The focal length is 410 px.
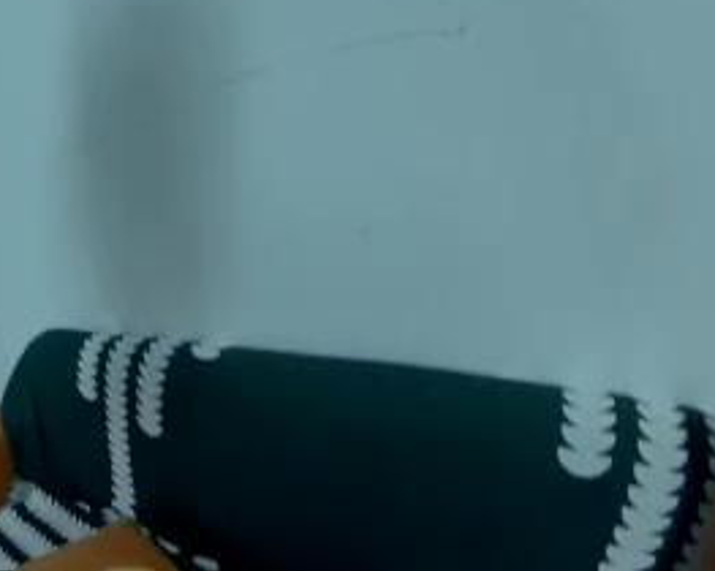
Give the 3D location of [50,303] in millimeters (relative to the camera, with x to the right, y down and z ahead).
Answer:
(-499, 7, 562)

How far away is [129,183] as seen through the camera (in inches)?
18.19

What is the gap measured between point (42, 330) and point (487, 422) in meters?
0.70

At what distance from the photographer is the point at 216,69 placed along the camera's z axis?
39.9cm

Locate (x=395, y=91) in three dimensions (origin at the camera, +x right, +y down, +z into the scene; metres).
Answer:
(0.039, -0.162, 0.369)

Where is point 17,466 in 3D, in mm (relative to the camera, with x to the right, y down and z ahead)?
(-552, 296, 481)

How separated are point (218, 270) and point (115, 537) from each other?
0.34m

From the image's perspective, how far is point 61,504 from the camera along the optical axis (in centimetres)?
48.5

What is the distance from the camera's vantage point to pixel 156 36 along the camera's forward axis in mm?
402

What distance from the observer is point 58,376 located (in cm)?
50.3

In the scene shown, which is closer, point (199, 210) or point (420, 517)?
point (420, 517)

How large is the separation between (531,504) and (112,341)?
525 millimetres

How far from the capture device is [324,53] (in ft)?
1.22

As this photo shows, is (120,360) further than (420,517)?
Yes

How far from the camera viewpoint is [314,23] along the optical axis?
1.203ft

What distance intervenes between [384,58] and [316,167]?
111mm

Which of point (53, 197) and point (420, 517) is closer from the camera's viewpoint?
point (420, 517)

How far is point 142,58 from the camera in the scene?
41.2cm

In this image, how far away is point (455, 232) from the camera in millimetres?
385

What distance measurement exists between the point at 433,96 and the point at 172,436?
443 millimetres

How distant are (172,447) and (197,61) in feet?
1.45
